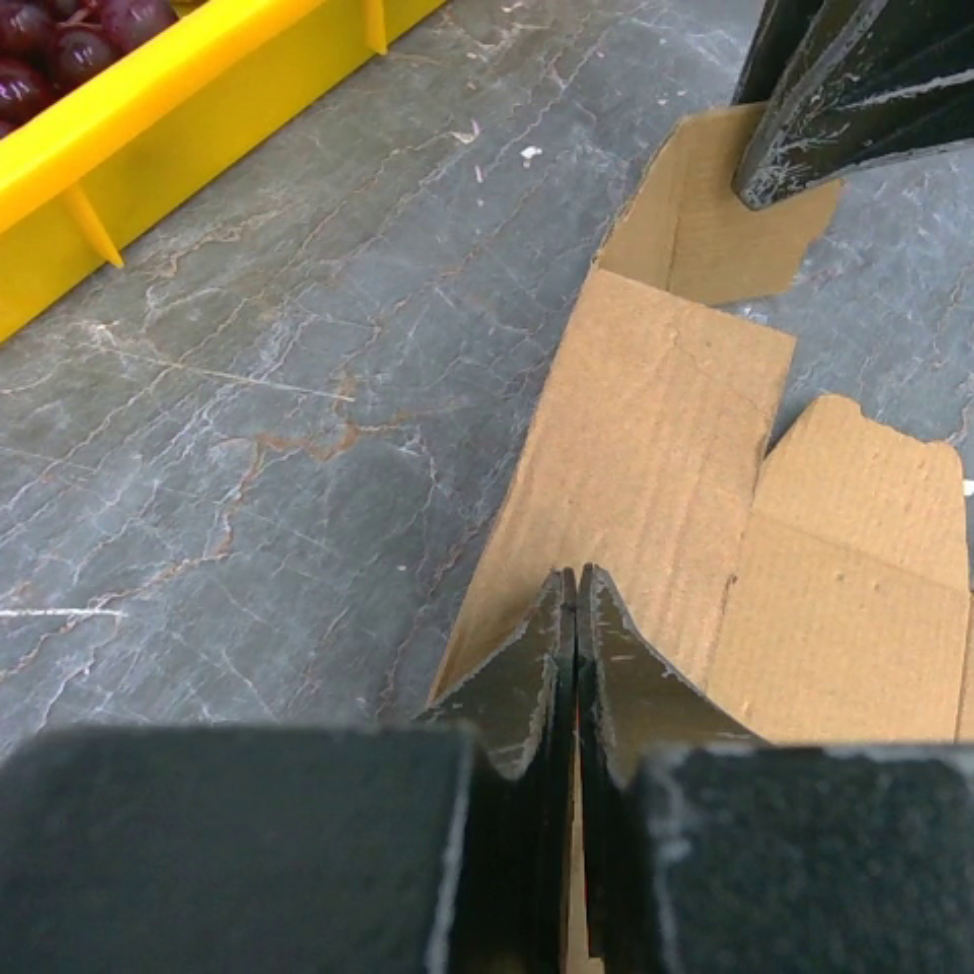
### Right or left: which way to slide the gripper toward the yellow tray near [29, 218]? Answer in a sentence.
Aligning the TCP with the yellow tray near [29, 218] requires a shift to the left.

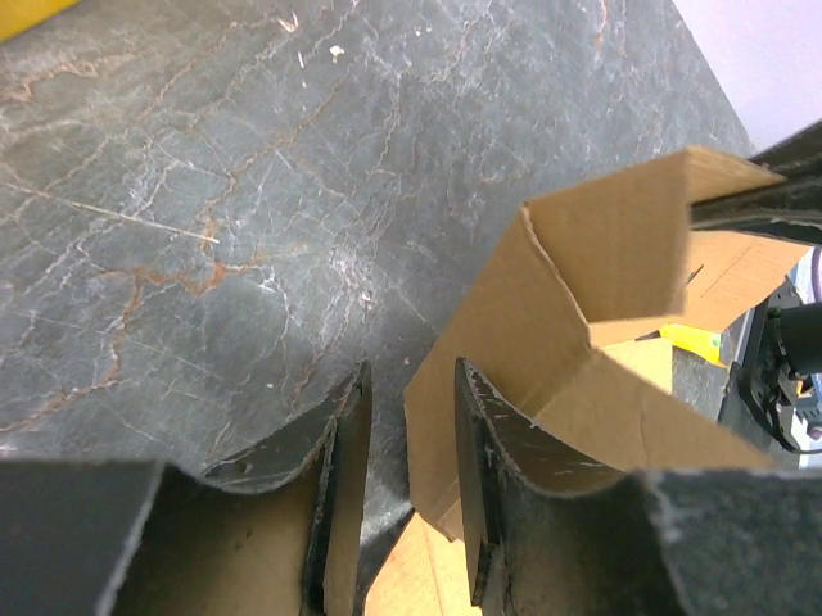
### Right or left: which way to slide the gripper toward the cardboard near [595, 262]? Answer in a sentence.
Aligning the TCP with the cardboard near [595, 262] requires a shift to the right.

